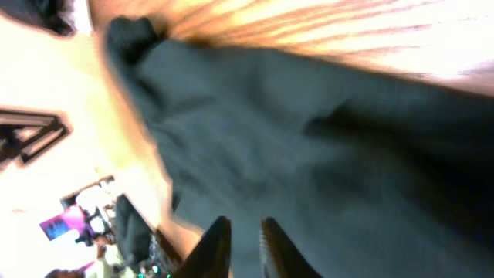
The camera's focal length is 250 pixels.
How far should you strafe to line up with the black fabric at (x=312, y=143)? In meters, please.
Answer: Right: 0.038 m
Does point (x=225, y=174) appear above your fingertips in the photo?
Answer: Yes
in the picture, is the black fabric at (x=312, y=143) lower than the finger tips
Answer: No
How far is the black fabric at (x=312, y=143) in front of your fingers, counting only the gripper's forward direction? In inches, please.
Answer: 2.1 in
